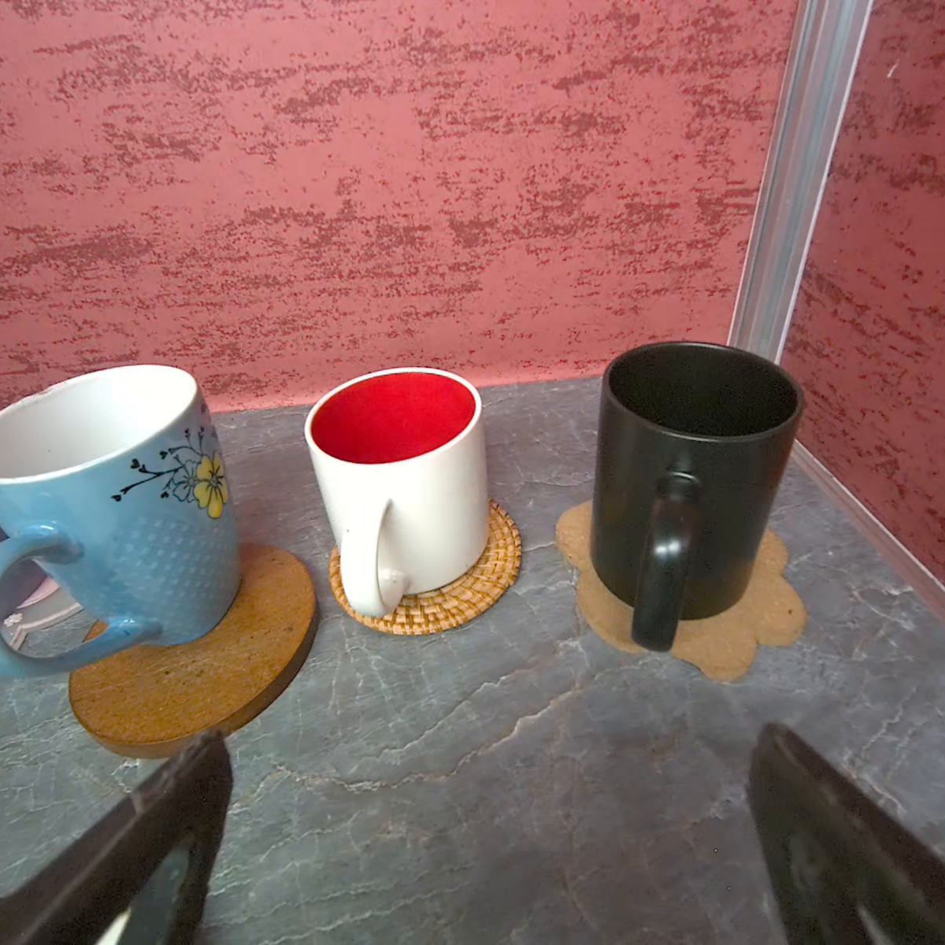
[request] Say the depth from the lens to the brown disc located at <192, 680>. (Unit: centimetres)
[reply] around 23.7 centimetres
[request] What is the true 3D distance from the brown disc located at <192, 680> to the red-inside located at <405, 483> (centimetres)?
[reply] around 12.8 centimetres
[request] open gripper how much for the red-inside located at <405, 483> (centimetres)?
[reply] around 7.6 centimetres
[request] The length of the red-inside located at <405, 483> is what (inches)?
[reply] around 4.4 inches
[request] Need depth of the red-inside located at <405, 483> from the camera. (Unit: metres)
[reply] around 0.227 metres
